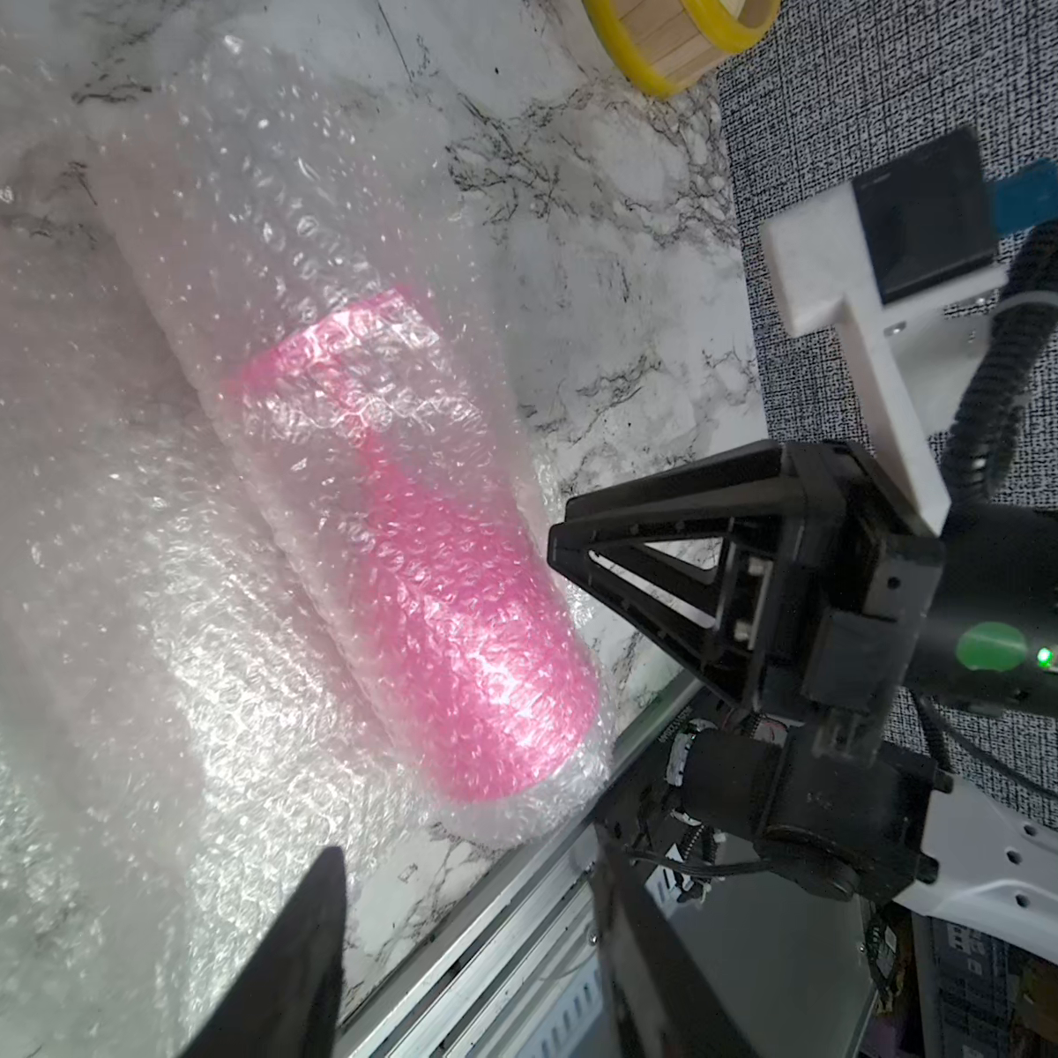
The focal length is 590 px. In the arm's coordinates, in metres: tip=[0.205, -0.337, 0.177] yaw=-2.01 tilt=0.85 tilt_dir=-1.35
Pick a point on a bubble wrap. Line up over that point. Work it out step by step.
Bubble wrap: at (449, 607)
Spot straight below the gripper: (165, 690)
Gap right in the image ≈ 0.066 m
Gap up in the image ≈ 0.030 m
Image right, in the arm's axes = (cos(yaw), sin(yaw)) = (cos(-2.01), sin(-2.01)) = (-0.425, -0.905)
Image up, in the arm's axes = (-sin(yaw), cos(yaw)) = (0.905, -0.425)
Move = gap right * image right + gap up * image up = 0.066 * (-0.425, -0.905) + 0.030 * (0.905, -0.425) = (-0.001, -0.072) m
Goal = tip + move = (0.205, -0.337) + (-0.001, -0.072) = (0.204, -0.409) m
Length of the move = sqrt((-0.001)^2 + (-0.072)^2) = 0.072 m
Lined up before moving (within 0.02 m)? 0.072 >= 0.02, so no
